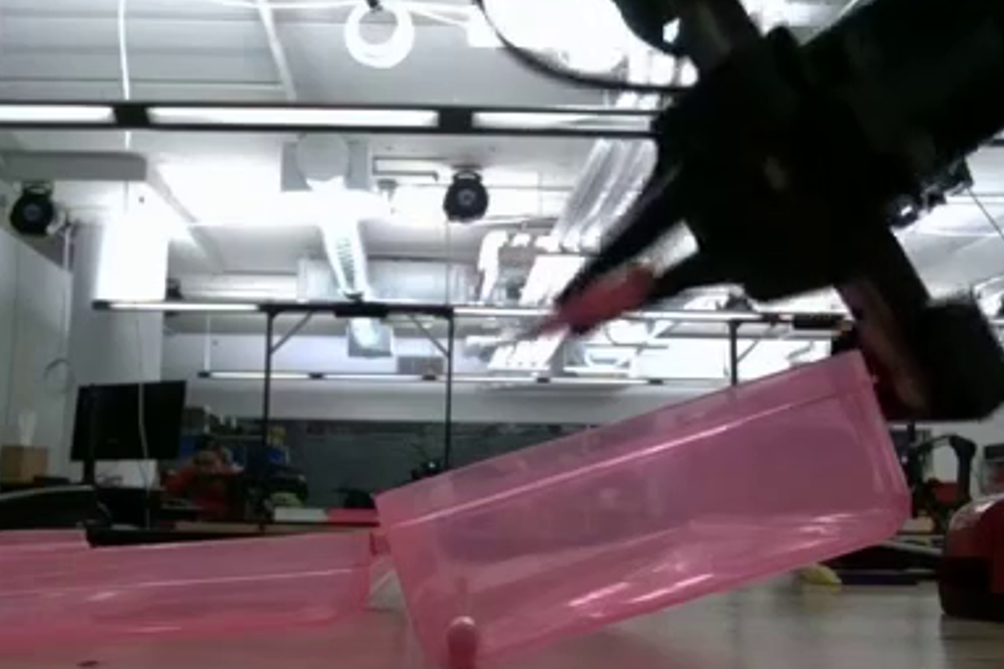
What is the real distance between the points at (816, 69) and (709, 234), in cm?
9.4
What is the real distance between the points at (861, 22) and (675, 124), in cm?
5.8
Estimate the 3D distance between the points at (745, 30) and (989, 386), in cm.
12.7
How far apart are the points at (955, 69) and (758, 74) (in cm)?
5.5
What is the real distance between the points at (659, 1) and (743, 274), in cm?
10.7
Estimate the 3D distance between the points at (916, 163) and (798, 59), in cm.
4.5
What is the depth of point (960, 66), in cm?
24.2
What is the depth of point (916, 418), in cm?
26.7
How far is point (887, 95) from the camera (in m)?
0.24
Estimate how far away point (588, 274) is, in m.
0.26
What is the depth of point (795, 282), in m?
0.27
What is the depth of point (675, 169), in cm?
27.1
